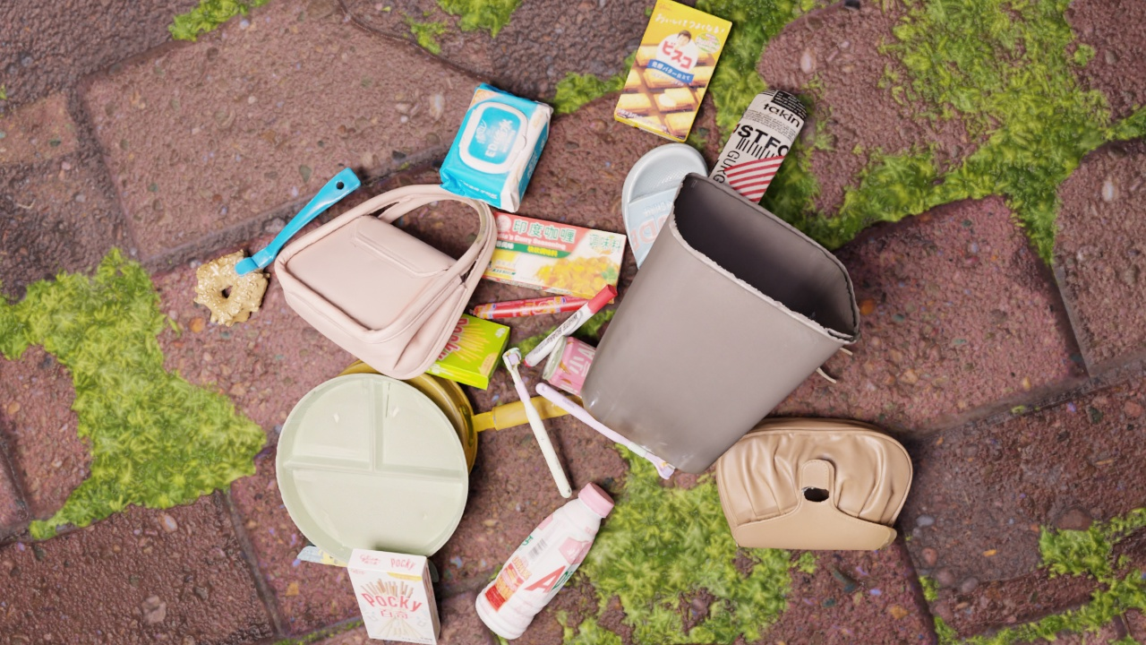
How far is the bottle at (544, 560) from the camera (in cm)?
95.2
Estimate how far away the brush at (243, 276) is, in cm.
96.2
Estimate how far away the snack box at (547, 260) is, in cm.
93.9
